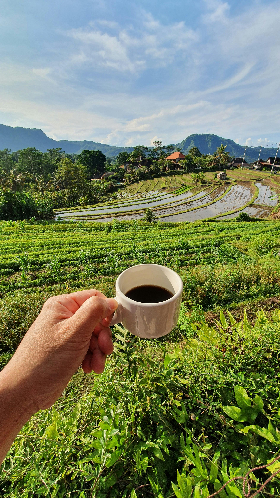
Input: The mug rim — real length? Measure in mm.
Output: 80 millimetres
Input: How wide is the white ceramic mug where the fingers would close on it? Measure in mm.
Output: 77 millimetres
Input: Taking depth into account, what's the distance between the white ceramic mug at (148, 311) and the mug rim at (150, 304)? Measure in mm.
Output: 10 millimetres
